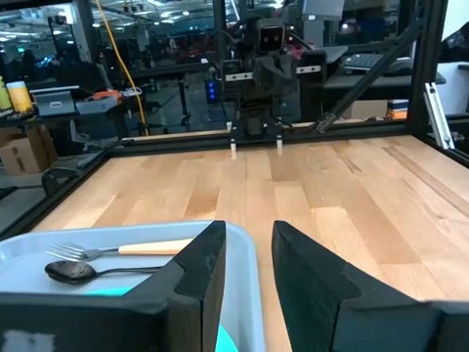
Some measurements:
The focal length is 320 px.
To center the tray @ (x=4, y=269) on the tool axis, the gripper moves 29.3 centimetres to the left and 19.7 centimetres down.
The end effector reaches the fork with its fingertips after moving 22.3 centimetres to the left, 18.9 centimetres down and 28.1 centimetres forward.
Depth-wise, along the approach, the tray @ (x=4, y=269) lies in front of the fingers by 24.8 centimetres.
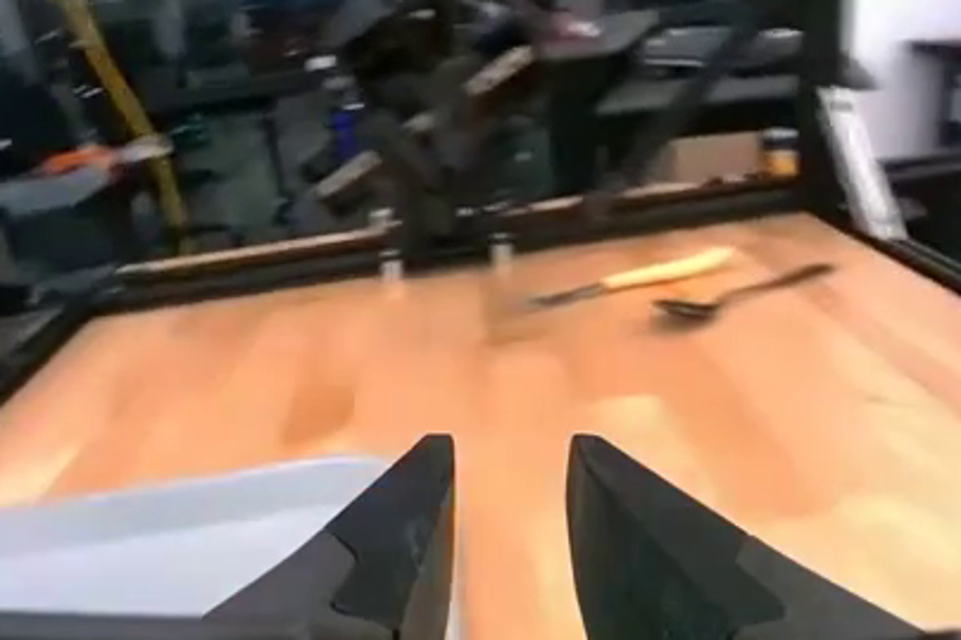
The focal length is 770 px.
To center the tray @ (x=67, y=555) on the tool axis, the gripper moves 21.5 centimetres to the left and 20.4 centimetres down.
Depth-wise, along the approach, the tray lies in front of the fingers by 25.6 centimetres.
